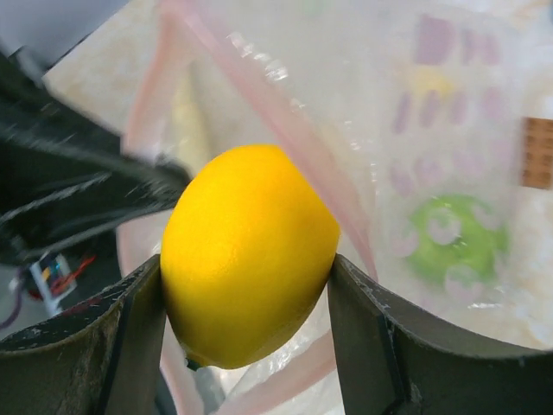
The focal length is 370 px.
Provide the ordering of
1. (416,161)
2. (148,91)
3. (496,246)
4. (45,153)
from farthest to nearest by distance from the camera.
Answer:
(148,91)
(416,161)
(496,246)
(45,153)

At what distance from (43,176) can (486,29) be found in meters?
0.425

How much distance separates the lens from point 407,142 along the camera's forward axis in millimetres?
380

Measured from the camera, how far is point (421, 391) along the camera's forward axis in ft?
0.214

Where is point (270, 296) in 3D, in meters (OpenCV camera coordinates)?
(-0.002, 0.027, 0.112)

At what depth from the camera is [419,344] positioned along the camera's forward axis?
0.219ft

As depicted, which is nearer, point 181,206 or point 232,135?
point 181,206

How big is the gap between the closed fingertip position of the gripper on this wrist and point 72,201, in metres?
0.086

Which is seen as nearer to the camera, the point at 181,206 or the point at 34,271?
the point at 181,206

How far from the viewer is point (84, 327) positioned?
2.92 inches

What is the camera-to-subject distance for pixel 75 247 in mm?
410

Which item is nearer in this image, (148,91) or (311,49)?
(311,49)

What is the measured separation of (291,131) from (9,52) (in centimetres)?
44.4

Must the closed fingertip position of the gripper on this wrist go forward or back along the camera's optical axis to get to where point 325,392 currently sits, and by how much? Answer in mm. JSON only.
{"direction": "forward", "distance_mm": 198}

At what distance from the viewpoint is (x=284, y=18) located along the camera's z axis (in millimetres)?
442

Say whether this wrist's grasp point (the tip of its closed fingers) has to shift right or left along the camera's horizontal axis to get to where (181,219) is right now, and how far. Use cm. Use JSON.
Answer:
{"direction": "left", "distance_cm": 2.0}

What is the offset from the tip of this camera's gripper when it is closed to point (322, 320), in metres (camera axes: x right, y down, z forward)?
(0.055, 0.087, 0.213)

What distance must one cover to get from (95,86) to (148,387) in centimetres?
47.9

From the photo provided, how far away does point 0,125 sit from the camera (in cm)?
13.4

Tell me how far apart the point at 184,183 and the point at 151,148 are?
0.978 feet

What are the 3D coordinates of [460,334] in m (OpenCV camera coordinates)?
(0.037, 0.025, 0.076)

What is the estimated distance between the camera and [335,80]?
1.348ft

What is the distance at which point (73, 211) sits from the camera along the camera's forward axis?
6.56 inches

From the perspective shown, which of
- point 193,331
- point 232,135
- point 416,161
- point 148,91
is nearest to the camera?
point 193,331

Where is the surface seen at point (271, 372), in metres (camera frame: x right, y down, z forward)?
(-0.005, 0.160, 0.361)

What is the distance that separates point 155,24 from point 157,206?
0.411 m

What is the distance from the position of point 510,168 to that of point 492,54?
11.9 cm
